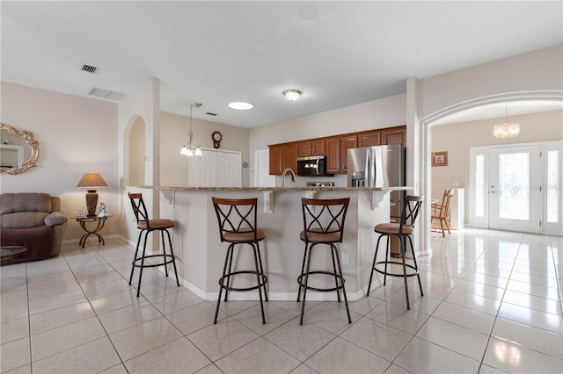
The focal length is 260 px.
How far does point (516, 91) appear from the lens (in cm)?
317

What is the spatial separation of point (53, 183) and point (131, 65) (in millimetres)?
2693

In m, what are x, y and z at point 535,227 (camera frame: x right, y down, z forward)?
(5.40, 0.87, 5.54)

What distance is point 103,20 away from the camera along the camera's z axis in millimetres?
2512

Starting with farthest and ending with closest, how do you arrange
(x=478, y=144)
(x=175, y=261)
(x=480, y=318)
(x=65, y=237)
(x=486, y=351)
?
(x=478, y=144) > (x=65, y=237) > (x=175, y=261) > (x=480, y=318) > (x=486, y=351)

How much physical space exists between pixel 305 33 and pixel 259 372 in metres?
3.00

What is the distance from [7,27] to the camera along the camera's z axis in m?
2.65

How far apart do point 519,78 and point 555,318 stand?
268 cm

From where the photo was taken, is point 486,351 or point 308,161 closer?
point 486,351

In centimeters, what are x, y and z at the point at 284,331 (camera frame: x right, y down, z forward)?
(2, 110, 198)

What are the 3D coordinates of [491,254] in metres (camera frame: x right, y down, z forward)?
(3.26, 1.05, 4.04)

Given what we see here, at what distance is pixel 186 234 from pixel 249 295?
0.93m

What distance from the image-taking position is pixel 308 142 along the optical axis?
596 centimetres

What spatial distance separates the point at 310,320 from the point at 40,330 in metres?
2.08

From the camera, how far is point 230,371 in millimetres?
1554

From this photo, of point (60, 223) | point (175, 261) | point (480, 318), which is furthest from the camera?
point (60, 223)

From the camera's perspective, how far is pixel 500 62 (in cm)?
328

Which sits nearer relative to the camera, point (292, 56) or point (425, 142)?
point (292, 56)

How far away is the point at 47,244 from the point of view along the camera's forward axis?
12.1ft

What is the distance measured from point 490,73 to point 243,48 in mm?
3158

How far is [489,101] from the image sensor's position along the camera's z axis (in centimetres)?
337

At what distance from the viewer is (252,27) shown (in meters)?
2.63

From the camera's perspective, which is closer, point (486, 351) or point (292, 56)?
point (486, 351)
